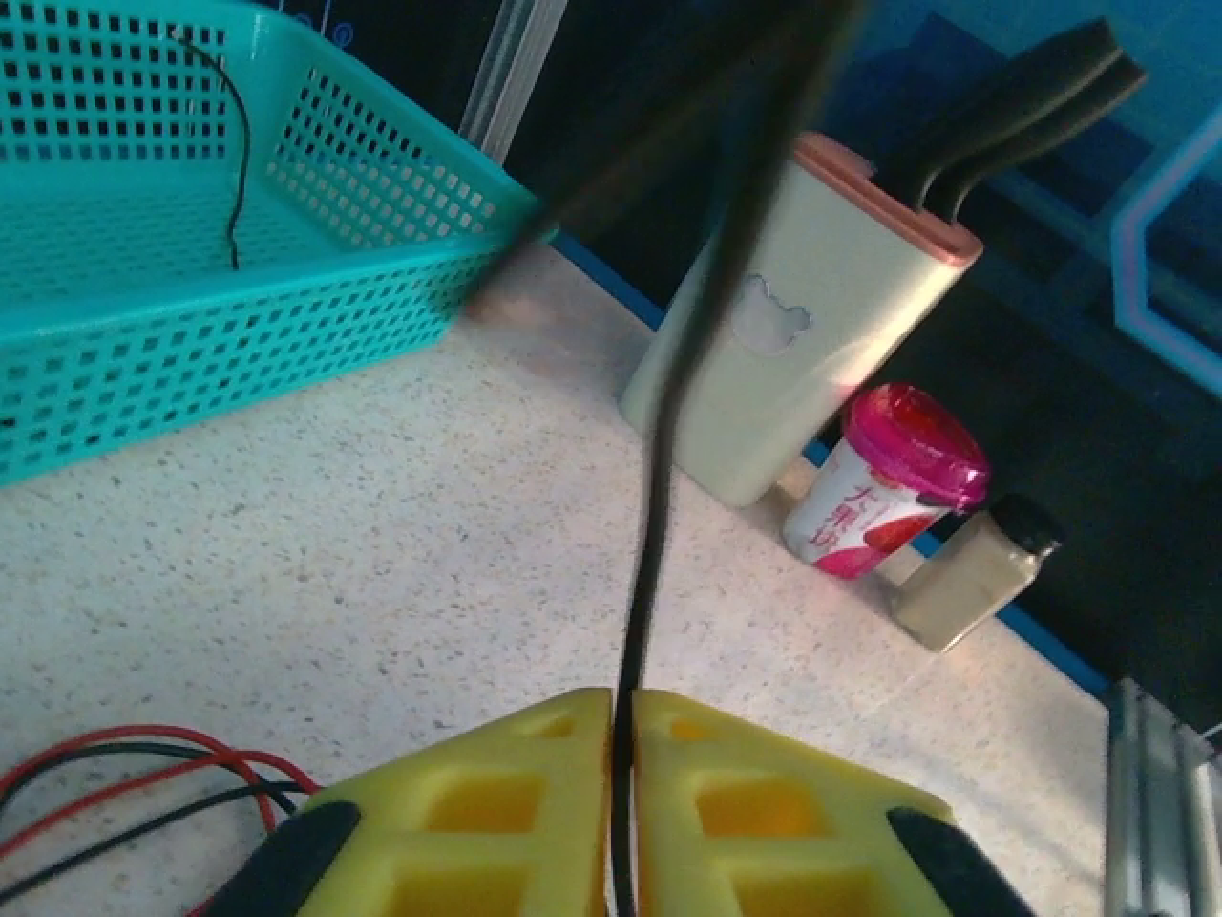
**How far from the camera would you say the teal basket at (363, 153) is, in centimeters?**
47.4 centimeters

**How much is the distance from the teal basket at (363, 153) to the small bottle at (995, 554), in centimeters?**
46.3 centimeters

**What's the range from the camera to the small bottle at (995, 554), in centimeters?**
43.6 centimeters

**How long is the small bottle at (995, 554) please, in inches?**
4.4 inches

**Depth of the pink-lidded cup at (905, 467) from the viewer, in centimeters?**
42.1 centimeters

